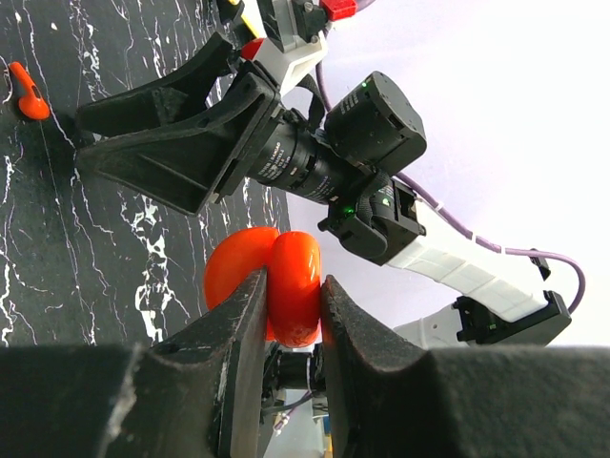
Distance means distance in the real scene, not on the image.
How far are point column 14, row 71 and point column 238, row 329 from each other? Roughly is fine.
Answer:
23 centimetres.
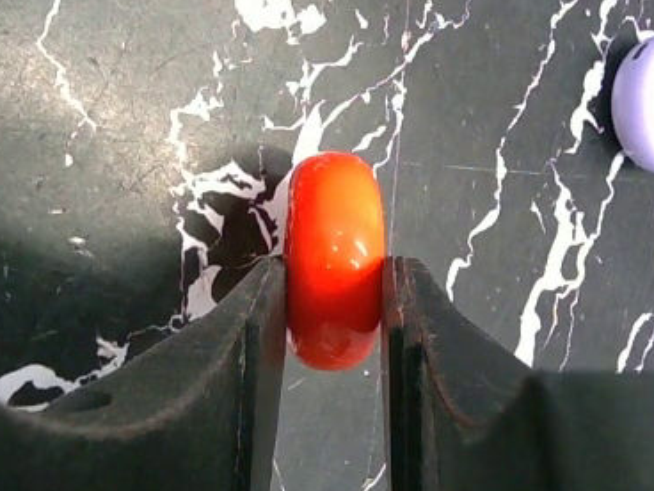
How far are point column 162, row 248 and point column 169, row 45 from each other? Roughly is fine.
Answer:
5 centimetres.
